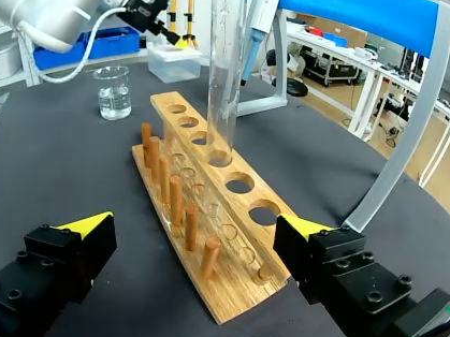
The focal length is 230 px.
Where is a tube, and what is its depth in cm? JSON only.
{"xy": [229, 4], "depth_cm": 10.5}
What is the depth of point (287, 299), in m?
0.149
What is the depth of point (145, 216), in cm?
22.6
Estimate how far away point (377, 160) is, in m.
0.309
